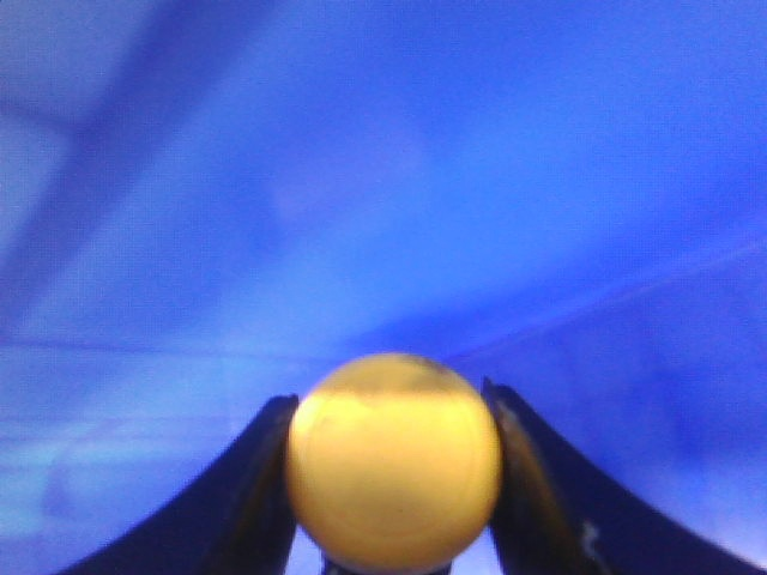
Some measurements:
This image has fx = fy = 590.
Is the yellow button less than 2 inches from the gripper's fingertips?

yes

